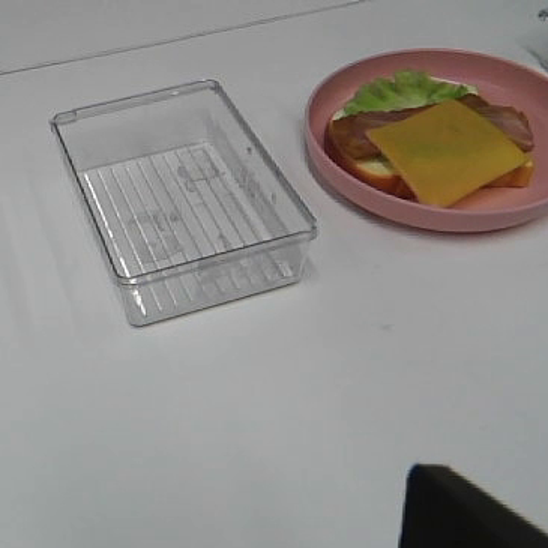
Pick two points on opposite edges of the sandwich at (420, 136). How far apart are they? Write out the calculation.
True size ~ 14.8 cm
Edges: (338, 112), (534, 170)
Size in the image = sqrt((534 - 338)**2 + (170 - 112)**2) = 204 px
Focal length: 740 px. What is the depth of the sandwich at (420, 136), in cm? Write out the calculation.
Depth = focal length * true size / size in the image = 740 * 14.8 / 204 = 53.7 cm
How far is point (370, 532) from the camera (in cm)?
37.8
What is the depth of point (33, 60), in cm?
69.9
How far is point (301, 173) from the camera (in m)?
0.577
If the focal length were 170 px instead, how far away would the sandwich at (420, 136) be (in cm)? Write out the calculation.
Depth = focal length * true size / size in the image = 170 * 14.8 / 204 = 12.3 cm
